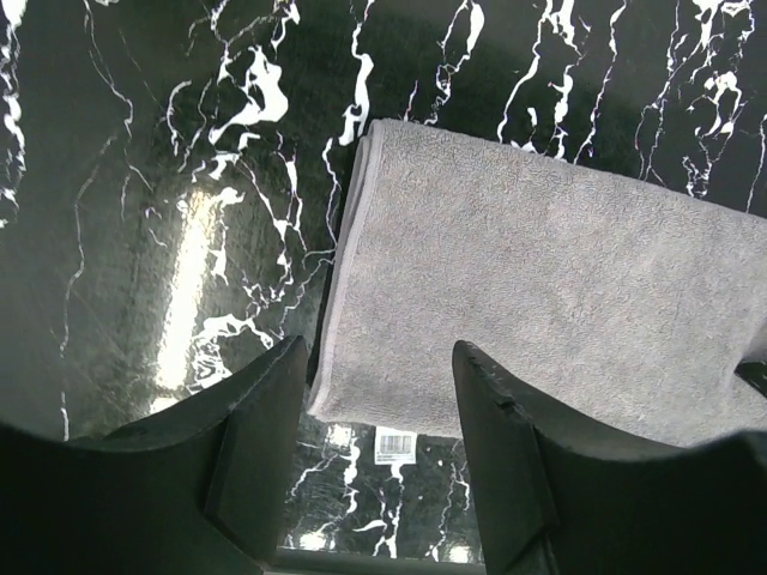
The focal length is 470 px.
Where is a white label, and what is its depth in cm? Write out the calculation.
Position in the image: (396, 446)
Opposite edges: (376, 445), (415, 447)
Size in the image = sqrt((415 - 376)^2 + (447 - 445)^2) = 39 px
Real size ≈ 2.8 cm
Distance = focal length * real size / size in the image = 470 * 2.8 / 39 = 33.7 cm
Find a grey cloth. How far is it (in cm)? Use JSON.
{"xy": [611, 288], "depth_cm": 30.7}
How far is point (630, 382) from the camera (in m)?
0.326
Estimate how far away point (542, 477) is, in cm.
6.9
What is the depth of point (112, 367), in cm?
28.0
